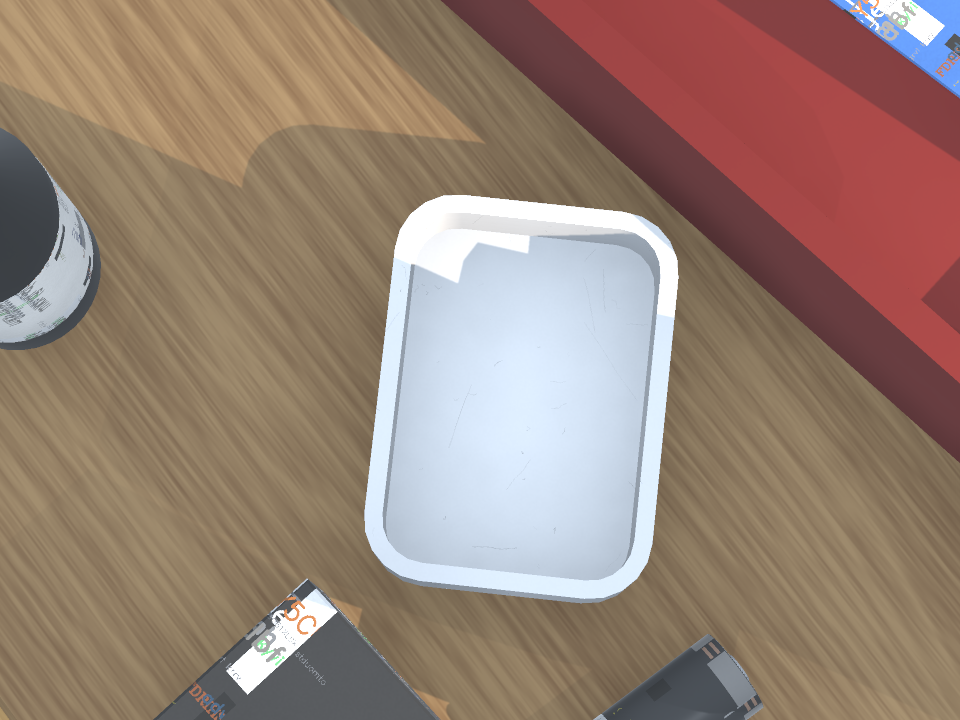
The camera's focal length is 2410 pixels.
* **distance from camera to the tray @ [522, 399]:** 0.709 m
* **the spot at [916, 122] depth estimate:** 0.721 m
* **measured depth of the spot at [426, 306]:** 0.713 m
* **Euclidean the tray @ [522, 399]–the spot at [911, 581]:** 0.125 m
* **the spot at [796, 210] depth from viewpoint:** 0.644 m
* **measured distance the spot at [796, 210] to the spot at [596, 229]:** 0.073 m
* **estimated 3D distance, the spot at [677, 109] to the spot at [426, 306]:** 0.108 m
